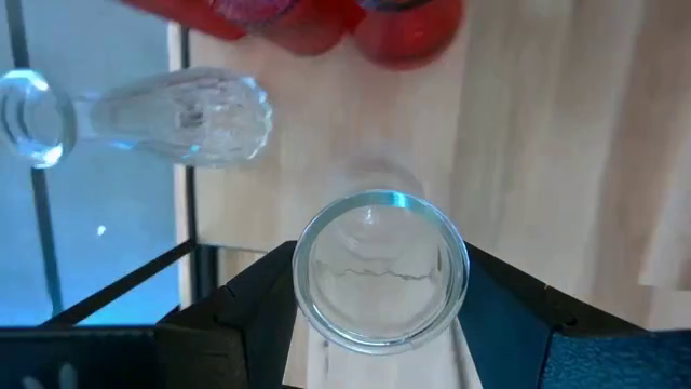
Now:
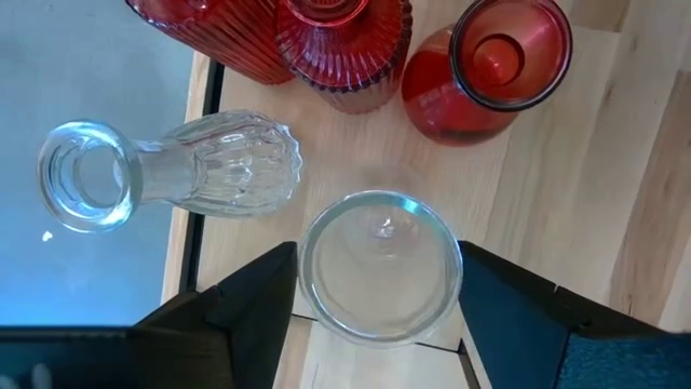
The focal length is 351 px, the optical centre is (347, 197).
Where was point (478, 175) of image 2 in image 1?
[440, 100]
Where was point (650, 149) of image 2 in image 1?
[629, 53]
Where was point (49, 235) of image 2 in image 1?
[98, 224]
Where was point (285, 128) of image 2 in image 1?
[249, 79]
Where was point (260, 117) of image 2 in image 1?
[221, 70]
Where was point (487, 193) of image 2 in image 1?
[450, 118]
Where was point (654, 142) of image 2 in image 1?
[634, 44]
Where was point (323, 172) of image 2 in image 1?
[292, 117]
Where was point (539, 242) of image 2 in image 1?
[519, 165]
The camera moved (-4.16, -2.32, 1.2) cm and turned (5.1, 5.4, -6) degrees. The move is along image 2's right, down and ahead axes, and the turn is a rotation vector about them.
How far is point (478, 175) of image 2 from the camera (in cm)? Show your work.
Match in image 1: (440, 100)
Lens distortion: small
With the camera's turn undone = (440, 100) rotated by (-5.1, -5.4, 6) degrees = (412, 143)
Disparity in x = 412 − 478 = -66 px
Pixels from centre = 412 − 347 = 65 px
Depth = (focal length × move right − pixels from centre × move ahead) / disparity = (351 × (-4.16) − 65 × 1.2) / (-66) = (-1460.16 − 78) / (-66) = -1538.16 / (-66) = 23.3 cm
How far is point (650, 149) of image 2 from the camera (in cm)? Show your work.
Match in image 1: (629, 53)
Lens distortion: small
With the camera's turn undone = (629, 53) rotated by (-5.1, -5.4, 6) degrees = (582, 122)
Disparity in x = 582 − 650 = -68 px
Pixels from centre = 582 − 347 = 235 px
Depth = (focal length × move right − pixels from centre × move ahead) / disparity = (351 × (-4.16) − 235 × 1.2) / (-68) = (-1460.16 − 282) / (-68) = -1742.16 / (-68) = 25.6 cm
